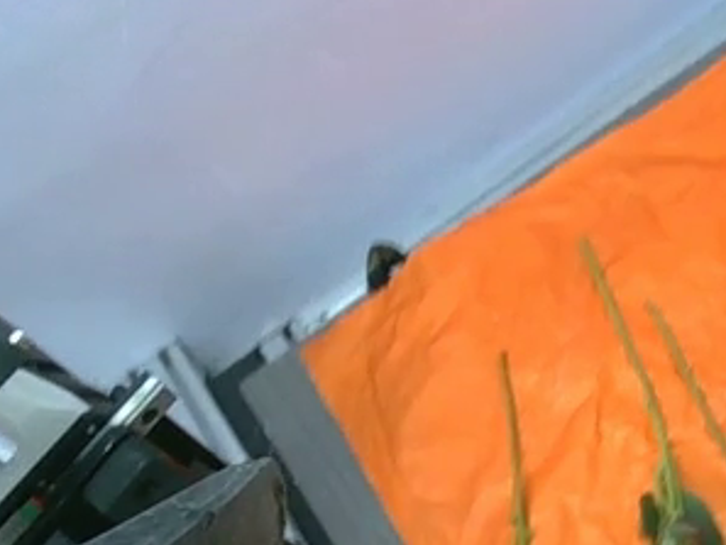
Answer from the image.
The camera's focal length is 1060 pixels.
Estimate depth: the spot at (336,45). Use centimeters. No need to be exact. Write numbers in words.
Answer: Eighty-four centimetres
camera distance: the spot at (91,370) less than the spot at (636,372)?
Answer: No
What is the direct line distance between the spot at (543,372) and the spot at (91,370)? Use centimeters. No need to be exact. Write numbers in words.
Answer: Thirty-eight centimetres
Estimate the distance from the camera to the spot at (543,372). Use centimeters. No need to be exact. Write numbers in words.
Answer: Seventy-five centimetres
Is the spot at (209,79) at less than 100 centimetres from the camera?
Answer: Yes
